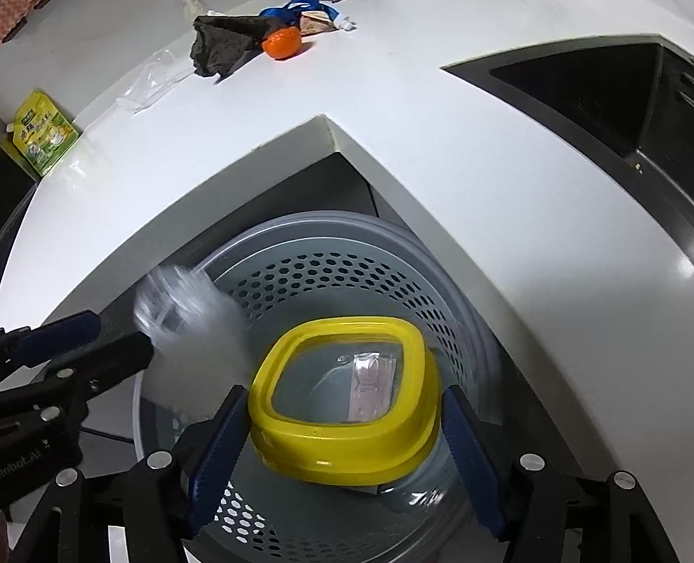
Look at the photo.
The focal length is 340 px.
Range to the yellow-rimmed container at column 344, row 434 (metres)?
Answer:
0.094 meters
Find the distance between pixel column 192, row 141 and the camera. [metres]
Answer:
0.252 meters
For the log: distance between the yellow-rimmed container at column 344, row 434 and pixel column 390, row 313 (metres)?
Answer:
0.229 meters
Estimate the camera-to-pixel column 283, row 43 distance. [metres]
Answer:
0.280 meters
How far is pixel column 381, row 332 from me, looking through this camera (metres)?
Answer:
0.130 meters
